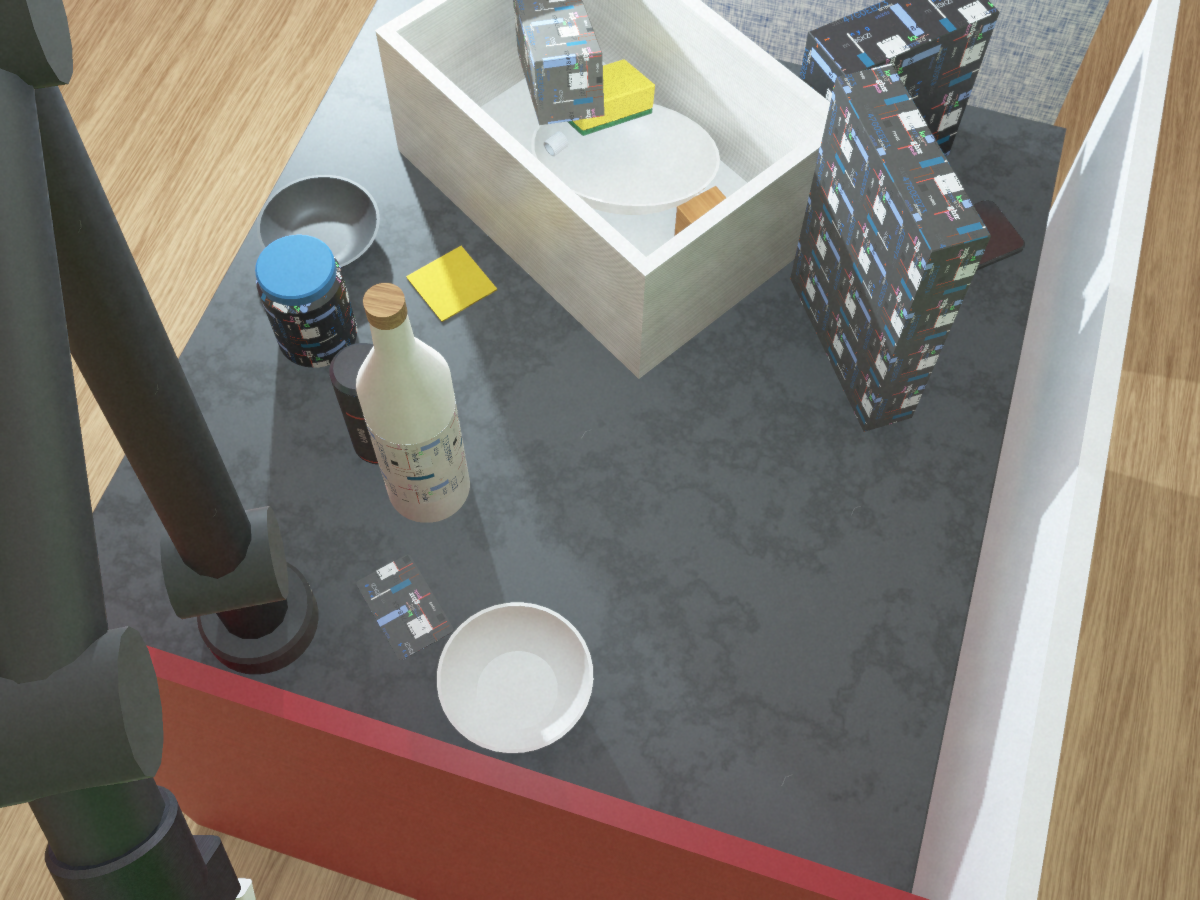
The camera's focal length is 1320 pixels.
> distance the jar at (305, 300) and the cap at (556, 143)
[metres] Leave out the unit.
0.32
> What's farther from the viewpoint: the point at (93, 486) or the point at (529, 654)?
point at (93, 486)
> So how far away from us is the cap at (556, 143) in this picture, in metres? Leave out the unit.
1.34
